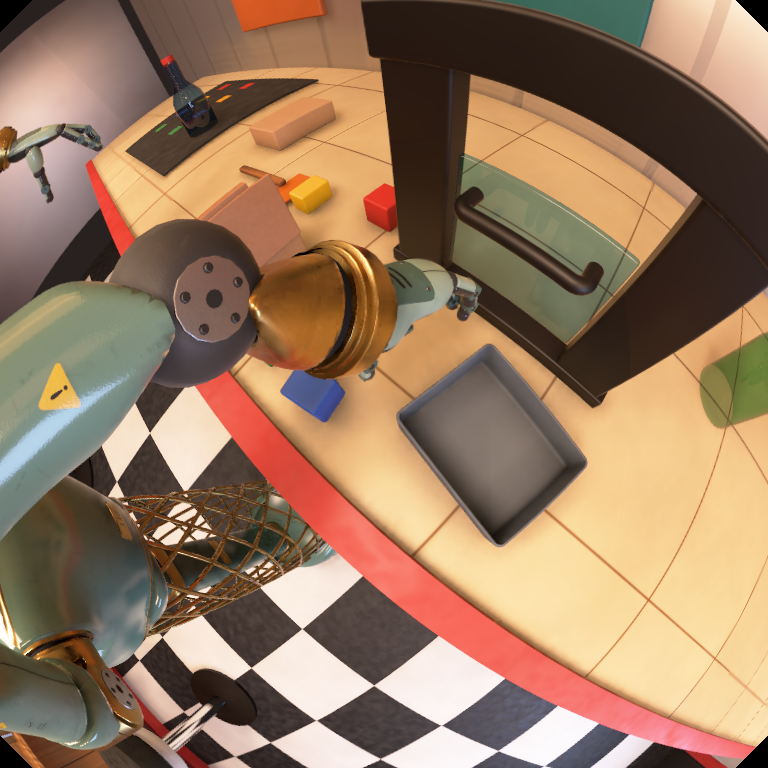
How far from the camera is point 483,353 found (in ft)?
1.097

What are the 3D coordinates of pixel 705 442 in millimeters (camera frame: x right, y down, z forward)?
(489, 89, 291)

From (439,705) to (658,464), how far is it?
155.7 centimetres

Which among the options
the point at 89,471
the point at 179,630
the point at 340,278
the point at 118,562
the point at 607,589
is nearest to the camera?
the point at 340,278

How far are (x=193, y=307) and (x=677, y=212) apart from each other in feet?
2.961

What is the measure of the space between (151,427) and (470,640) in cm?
190.3

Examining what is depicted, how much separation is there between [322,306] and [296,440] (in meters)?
0.281

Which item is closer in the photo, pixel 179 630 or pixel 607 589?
pixel 607 589

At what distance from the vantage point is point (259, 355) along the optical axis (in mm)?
116

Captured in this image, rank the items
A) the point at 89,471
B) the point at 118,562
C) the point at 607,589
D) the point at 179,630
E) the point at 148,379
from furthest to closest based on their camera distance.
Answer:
the point at 89,471
the point at 179,630
the point at 607,589
the point at 118,562
the point at 148,379

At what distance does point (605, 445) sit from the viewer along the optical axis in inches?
12.45

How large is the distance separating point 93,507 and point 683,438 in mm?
780

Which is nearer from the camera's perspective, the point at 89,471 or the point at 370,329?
the point at 370,329

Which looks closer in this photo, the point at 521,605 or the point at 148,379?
the point at 148,379

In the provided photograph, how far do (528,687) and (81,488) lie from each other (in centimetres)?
59.5

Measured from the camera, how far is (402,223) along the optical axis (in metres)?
0.342

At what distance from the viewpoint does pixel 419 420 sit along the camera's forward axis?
0.348 metres

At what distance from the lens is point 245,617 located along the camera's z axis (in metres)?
1.133

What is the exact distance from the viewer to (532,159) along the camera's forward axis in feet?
1.574

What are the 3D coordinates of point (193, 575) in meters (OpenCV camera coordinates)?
(-0.414, 0.416, 0.504)

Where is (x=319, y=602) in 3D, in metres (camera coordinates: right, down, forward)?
(-0.287, 0.973, 1.143)

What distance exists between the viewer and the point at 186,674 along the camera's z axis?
1005 mm

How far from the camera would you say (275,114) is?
535 millimetres
